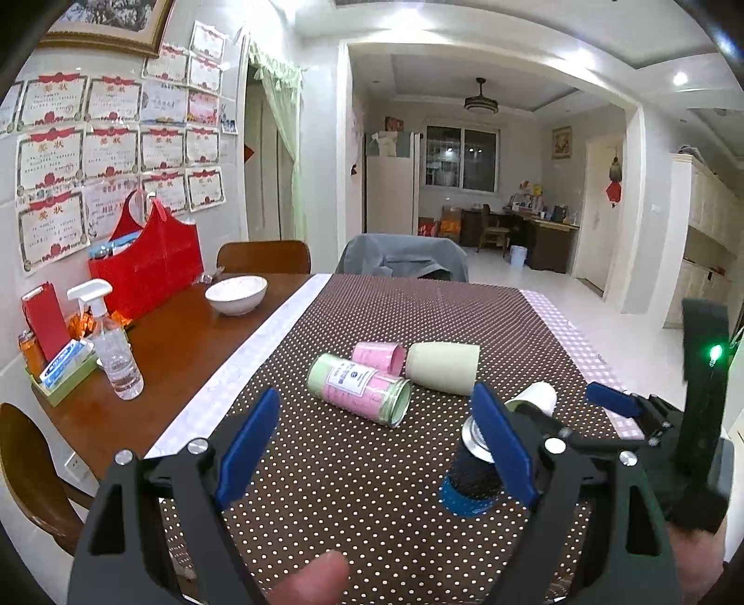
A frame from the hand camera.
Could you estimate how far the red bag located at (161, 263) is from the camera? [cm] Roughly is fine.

Estimated at 71 cm.

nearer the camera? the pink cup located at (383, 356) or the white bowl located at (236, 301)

Looks like the pink cup.

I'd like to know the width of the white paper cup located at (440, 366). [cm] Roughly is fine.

7 cm

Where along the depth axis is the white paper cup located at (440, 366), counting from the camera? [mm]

It's about 398 mm away.

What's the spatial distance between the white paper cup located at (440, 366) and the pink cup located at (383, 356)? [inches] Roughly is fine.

That's roughly 3 in.

